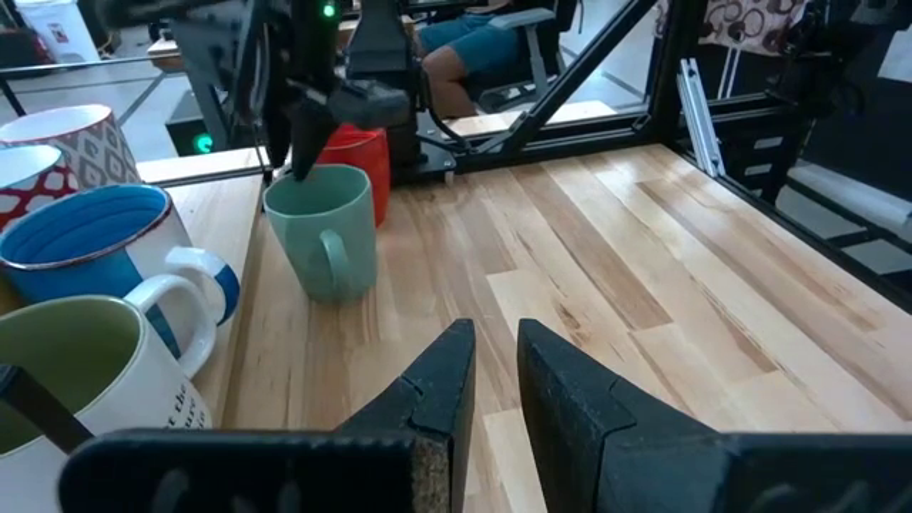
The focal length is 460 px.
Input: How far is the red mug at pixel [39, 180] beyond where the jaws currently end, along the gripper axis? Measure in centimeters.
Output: Something like 21.2 cm.
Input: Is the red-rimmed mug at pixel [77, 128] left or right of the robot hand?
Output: Left, judging by the image.
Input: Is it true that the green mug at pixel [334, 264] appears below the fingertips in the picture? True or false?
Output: False.
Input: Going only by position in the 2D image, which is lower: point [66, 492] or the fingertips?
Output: In the 2D image, point [66, 492] appears lower than the fingertips.
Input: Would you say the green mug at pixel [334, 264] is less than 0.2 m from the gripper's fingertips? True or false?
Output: false
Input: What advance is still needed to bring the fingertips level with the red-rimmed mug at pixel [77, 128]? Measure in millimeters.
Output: Estimated 289 mm.
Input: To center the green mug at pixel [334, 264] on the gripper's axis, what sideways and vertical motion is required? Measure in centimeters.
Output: Go 11.3 cm left and 7.5 cm down.
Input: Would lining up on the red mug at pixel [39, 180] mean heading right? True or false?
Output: false
